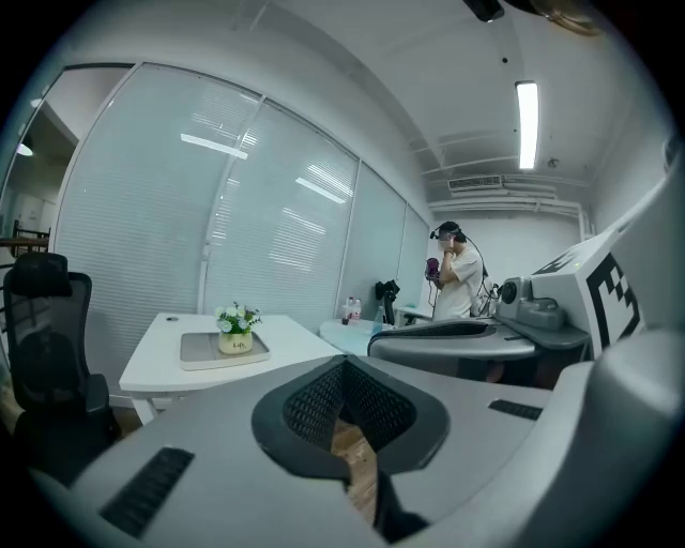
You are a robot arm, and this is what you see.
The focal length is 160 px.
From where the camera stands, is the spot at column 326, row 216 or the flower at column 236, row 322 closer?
the flower at column 236, row 322
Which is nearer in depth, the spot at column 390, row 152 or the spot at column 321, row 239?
the spot at column 321, row 239
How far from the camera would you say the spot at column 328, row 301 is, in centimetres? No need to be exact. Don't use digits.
one hundred forty-nine centimetres
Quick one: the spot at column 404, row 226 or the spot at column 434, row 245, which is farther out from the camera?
the spot at column 434, row 245
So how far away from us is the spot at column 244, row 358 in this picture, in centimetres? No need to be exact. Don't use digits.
forty-eight centimetres
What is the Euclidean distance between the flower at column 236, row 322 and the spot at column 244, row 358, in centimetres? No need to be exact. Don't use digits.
thirteen centimetres
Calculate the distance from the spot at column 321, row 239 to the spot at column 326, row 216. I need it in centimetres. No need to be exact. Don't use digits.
twenty-one centimetres
